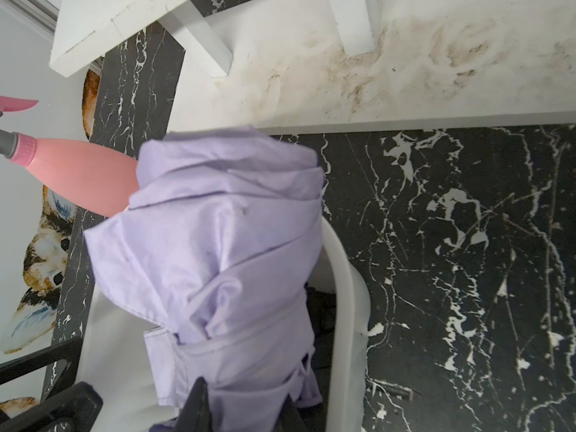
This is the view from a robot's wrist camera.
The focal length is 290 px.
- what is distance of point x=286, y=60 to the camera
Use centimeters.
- Approx. 30.3 centimeters
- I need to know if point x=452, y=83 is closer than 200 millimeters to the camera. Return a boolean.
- False
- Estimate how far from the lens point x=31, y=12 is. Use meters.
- Approx. 0.433 meters
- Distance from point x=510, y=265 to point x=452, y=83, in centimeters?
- Approx. 12.4 centimeters
